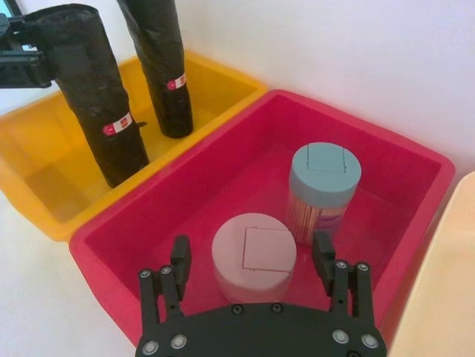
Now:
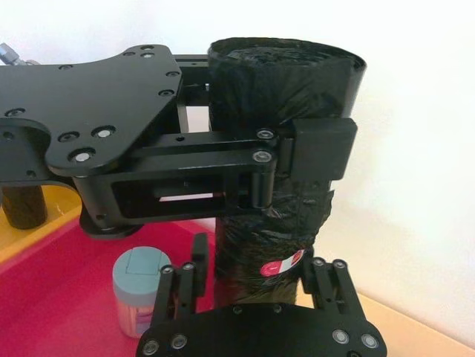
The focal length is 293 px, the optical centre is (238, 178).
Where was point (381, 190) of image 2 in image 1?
out of view
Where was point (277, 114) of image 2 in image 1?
moved
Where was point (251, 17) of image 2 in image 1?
out of view
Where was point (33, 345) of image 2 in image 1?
[209, 243]
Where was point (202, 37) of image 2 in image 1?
out of view
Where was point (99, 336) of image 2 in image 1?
hidden
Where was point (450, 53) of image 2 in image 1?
out of view
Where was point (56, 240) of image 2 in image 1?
[219, 139]
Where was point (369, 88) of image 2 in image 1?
out of view
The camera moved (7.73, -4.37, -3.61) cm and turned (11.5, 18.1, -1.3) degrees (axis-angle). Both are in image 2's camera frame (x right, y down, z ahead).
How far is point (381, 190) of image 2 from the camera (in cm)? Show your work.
In image 1: out of view, so can't triangulate
Estimated depth ≈ 23.5 cm
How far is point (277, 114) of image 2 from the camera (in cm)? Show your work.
In image 1: it moved, so can't triangulate
Estimated depth ≈ 9.2 cm
